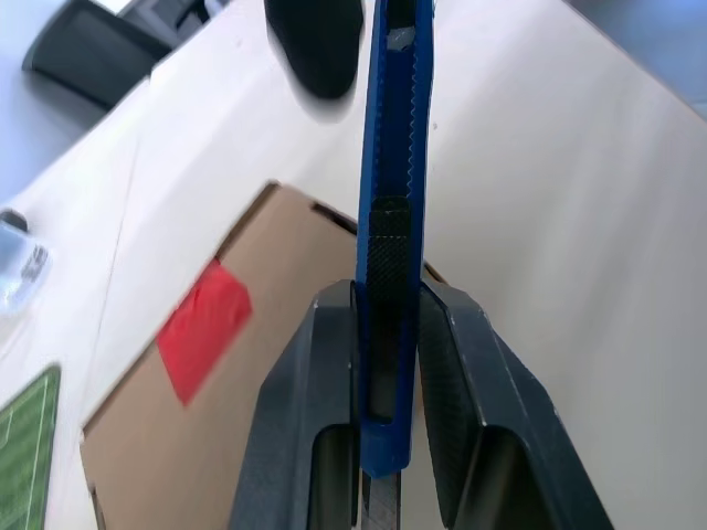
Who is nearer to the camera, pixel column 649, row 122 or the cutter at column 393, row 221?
That's the cutter at column 393, row 221.
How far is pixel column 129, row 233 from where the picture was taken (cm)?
That's 46.7 centimetres.
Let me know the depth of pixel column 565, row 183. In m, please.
I'd estimate 0.215 metres.
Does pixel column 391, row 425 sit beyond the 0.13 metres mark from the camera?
no
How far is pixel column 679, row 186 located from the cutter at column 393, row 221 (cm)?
That's roughly 16.4 centimetres.
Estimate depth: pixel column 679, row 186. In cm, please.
That's 18.4 centimetres.
